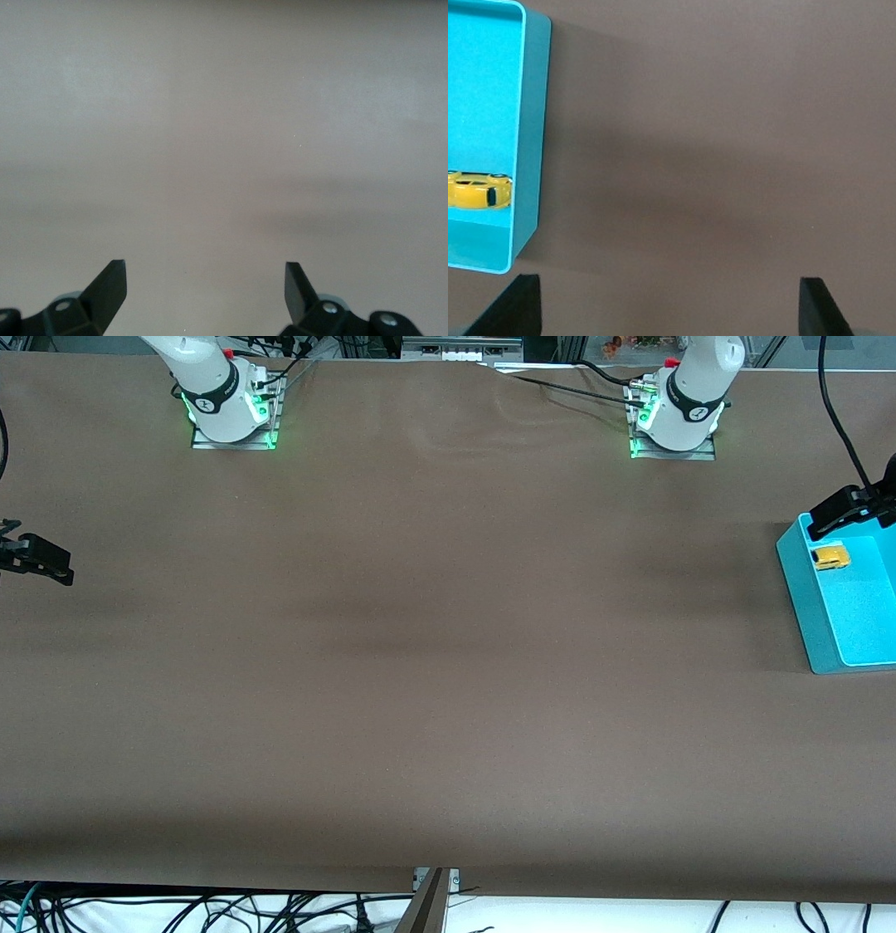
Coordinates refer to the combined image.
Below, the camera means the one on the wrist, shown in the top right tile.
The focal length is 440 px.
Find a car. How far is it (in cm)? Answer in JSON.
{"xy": [475, 191], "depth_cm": 56.2}
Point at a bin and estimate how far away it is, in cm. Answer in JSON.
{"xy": [527, 128], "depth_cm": 52.0}
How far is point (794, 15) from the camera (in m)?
0.548
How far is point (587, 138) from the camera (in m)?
0.588
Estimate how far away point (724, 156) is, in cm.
58.4
